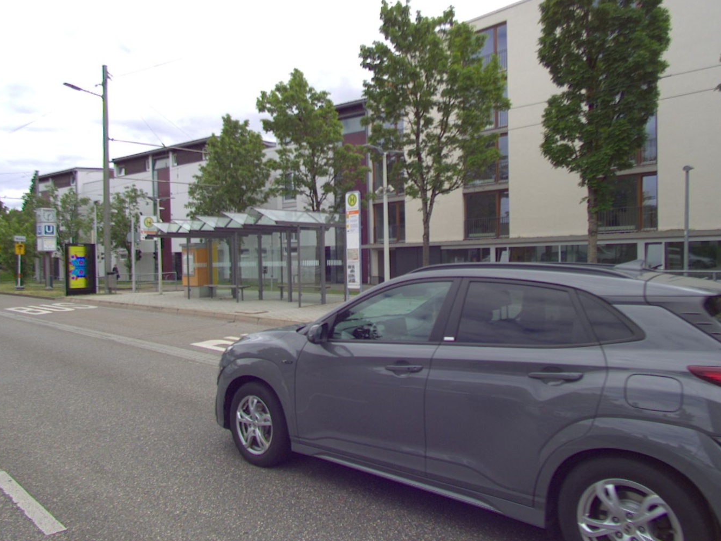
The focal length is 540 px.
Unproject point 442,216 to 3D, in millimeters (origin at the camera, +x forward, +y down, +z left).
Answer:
(29578, -2888, -4440)

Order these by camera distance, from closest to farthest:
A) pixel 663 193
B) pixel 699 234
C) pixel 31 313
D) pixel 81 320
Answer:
pixel 81 320 → pixel 31 313 → pixel 699 234 → pixel 663 193

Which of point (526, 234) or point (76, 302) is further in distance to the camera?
point (526, 234)

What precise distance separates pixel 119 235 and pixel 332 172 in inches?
915

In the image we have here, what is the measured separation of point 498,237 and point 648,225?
21.8 feet

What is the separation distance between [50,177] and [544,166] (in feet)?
165

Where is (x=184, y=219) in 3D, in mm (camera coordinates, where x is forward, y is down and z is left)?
(43076, -4020, 14394)

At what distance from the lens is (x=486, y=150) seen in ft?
69.4

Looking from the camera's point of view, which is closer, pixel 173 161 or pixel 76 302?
pixel 76 302

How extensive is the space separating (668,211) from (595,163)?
7.39 metres

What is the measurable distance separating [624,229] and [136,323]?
20005 millimetres

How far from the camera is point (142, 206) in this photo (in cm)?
4612

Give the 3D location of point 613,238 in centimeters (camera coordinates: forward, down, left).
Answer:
(2254, -126, -1030)

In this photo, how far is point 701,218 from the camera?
70.9 ft

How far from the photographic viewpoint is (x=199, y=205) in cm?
3633

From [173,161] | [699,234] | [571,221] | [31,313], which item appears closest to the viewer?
[31,313]

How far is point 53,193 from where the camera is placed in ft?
165

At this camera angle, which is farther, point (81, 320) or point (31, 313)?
point (31, 313)

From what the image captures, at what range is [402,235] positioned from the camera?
1375 inches

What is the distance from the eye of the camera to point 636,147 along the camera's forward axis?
17674 millimetres

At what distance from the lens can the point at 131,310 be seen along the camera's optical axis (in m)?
17.6

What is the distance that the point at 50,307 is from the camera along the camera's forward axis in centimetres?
2023

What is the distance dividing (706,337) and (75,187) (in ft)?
192
